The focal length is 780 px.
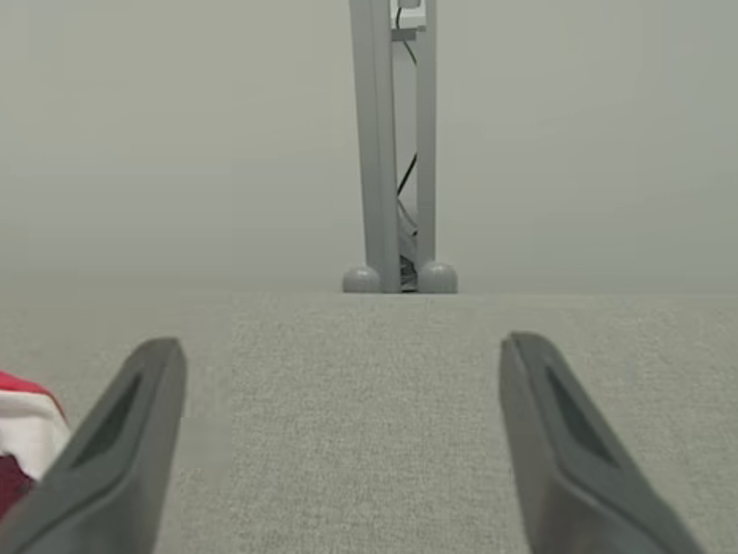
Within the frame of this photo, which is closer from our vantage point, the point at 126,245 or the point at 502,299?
the point at 502,299

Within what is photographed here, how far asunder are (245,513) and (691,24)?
22.63 inches

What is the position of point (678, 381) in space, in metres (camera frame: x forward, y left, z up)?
(0.391, -0.152, -0.052)

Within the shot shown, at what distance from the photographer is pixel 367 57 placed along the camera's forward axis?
0.705m

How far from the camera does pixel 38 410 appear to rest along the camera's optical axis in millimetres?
221

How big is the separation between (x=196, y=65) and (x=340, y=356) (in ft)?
1.313

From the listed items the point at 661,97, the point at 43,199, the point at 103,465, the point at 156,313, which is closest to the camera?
the point at 103,465

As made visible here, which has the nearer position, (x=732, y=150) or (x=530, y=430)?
(x=530, y=430)

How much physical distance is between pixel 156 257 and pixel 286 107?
0.701 feet

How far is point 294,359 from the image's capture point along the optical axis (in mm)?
414

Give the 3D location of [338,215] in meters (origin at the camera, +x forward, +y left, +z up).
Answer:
(0.774, 0.032, 0.061)

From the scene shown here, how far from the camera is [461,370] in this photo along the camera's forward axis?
404mm

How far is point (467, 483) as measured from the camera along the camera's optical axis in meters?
0.322

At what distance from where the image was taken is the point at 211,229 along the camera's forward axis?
0.784m

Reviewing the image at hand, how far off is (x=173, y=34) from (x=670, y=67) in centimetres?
43.8

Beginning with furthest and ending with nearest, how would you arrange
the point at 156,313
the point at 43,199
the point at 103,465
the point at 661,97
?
the point at 43,199 → the point at 661,97 → the point at 156,313 → the point at 103,465

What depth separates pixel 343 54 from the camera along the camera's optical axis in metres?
0.701

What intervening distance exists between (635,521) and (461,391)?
0.313 meters

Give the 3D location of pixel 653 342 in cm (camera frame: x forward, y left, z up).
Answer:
(43.0, -15.3, -3.5)

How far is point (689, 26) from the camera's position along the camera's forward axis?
67.5 centimetres

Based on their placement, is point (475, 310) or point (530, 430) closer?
point (530, 430)

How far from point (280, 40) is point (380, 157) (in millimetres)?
142

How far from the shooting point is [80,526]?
2.89 inches
